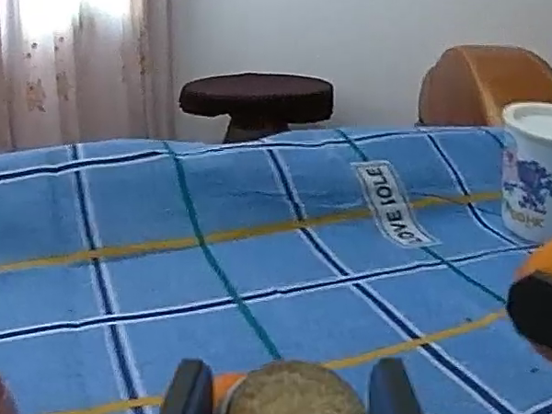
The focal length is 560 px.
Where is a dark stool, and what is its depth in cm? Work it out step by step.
Pixel: (262, 104)
Endpoints: (187, 113), (332, 97)
Span in the image = √((332 − 187)² + (113 − 97)²) = 146 px
True span ≈ 55.6 cm
Depth = focal length × true span ÷ span in the image = 560 × 55.6 ÷ 146 = 213.3 cm
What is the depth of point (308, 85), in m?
2.18
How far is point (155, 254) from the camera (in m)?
0.39
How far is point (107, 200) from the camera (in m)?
0.40
